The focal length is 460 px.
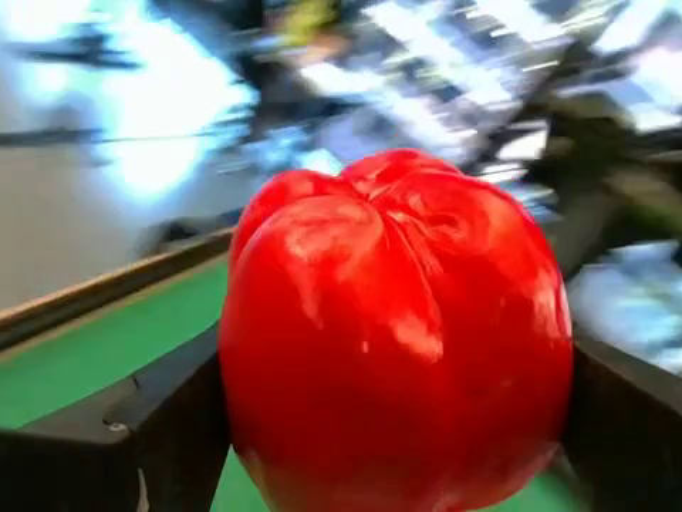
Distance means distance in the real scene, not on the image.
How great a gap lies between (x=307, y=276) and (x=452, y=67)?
3154 millimetres

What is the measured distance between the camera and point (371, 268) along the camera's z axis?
0.07 metres

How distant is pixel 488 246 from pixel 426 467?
0.04 m

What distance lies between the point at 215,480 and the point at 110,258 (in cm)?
176.2

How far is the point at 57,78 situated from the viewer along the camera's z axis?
2.30 meters

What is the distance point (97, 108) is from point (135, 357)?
227.4 centimetres

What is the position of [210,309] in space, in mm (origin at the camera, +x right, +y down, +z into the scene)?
(-154, 63, 551)

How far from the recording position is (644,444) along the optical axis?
7.6 centimetres

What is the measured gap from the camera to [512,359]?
0.08 metres

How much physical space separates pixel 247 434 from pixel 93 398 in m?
0.03

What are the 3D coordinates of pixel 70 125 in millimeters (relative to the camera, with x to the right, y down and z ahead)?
(-1211, -582, 2091)

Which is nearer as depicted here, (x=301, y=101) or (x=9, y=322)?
(x=9, y=322)

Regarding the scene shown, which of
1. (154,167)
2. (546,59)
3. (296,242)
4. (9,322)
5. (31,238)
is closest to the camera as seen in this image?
(296,242)

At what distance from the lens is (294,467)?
0.08 meters

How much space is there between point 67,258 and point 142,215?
428 millimetres

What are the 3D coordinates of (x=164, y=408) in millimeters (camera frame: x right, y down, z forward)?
(-26, 23, 68)

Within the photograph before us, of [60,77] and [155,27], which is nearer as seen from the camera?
[60,77]

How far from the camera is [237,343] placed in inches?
3.14

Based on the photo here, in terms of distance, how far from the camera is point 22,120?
1.93m

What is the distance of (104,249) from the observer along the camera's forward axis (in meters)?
1.67

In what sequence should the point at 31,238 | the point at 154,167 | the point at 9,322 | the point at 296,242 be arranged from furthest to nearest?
the point at 154,167 > the point at 31,238 > the point at 9,322 > the point at 296,242

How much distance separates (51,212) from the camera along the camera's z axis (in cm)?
166.1

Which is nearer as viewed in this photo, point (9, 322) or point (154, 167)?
point (9, 322)
